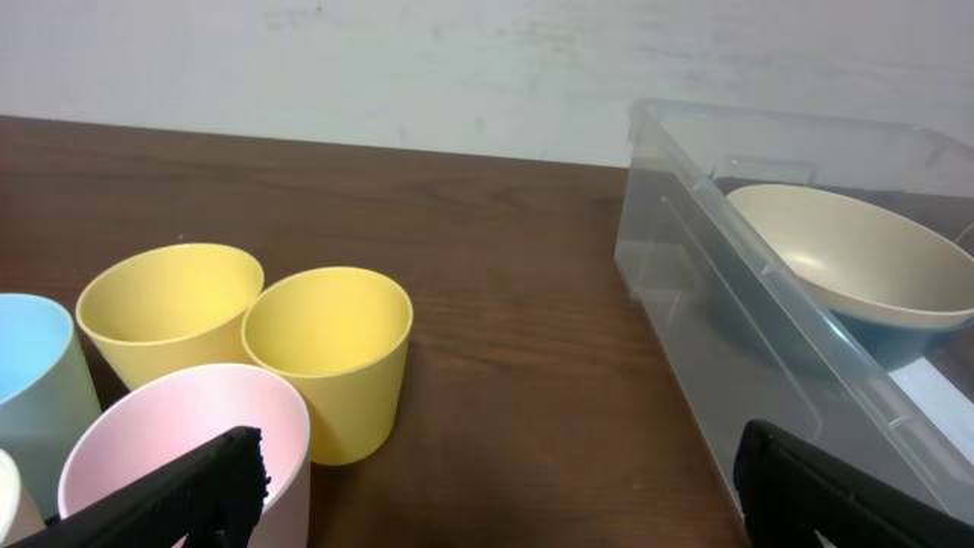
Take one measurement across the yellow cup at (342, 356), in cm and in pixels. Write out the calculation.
Physical size ≈ 6.2 cm
Endpoints: (296, 385), (412, 315)
Apparent size = sqrt((412 - 296)^2 + (385 - 315)^2) = 135 px
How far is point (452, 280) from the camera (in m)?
0.40
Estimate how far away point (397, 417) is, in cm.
29.2
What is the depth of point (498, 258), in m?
0.44
